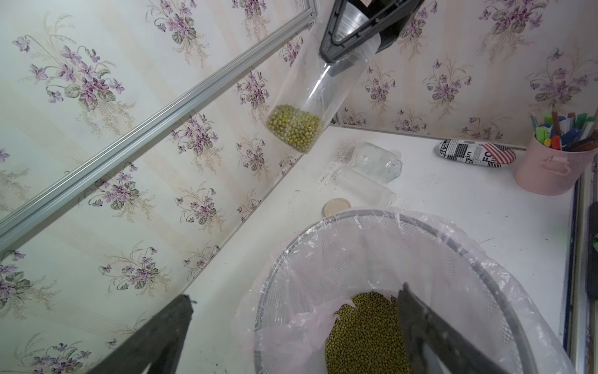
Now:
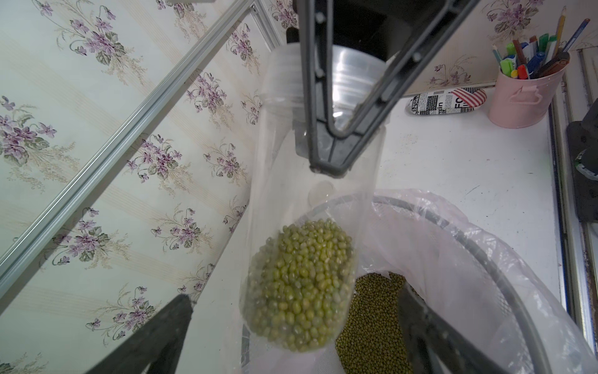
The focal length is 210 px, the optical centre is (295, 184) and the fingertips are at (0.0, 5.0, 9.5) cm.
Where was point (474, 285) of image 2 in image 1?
[481, 312]
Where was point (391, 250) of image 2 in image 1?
[404, 269]
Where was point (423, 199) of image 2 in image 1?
[447, 226]
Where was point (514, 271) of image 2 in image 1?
[521, 304]
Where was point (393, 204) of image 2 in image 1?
[418, 225]
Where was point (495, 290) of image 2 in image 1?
[501, 319]
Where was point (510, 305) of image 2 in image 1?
[513, 333]
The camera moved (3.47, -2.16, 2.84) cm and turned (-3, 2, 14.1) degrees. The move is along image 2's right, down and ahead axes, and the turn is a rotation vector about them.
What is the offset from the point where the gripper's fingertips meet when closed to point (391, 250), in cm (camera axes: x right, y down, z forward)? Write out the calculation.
In image 1: (404, 269)
Lens distortion: small
Corrected for the turn = (404, 269) rotated by (3, -2, -14.1) degrees = (409, 228)
Shift in y = 228 - 250 = -22 px
Pixels from centre = 228 - 184 = 44 px
Depth = (focal length × move down - pixels from centre × move ahead) / shift = (210 × (-2.16) - 44 × 2.84) / (-22) = (-453.6 - 124.96) / (-22) = -578.56 / (-22) = 26.3 cm
Right of the camera ≈ 12.1 cm
Down from the camera ≈ 7.7 cm
From the fingertips = (right, down, depth) - fingertips = (12.1, 7.7, 26.3) - (0.0, 5.0, 9.5) = (12.1, 2.7, 16.8) cm
Would closing now pinch that exact spot? no
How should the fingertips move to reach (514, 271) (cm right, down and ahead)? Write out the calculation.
In image 1: (521, 304)
Lens distortion: small
Corrected for the turn = (521, 304) rotated by (3, -2, -14.1) degrees = (521, 232)
Shift in y = 232 - 271 = -39 px
Pixels from centre = 232 - 184 = 48 px
Depth = (focal length × move down - pixels from centre × move ahead) / shift = (210 × (-2.16) - 48 × 2.84) / (-39) = (-453.6 - 136.32) / (-39) = -589.92 / (-39) = 15.1 cm
Right of the camera ≈ 15.8 cm
Down from the camera ≈ 5.9 cm
From the fingertips = (right, down, depth) - fingertips = (15.8, 5.9, 15.1) - (0.0, 5.0, 9.5) = (15.8, 0.9, 5.6) cm
Would closing now pinch that exact spot? no
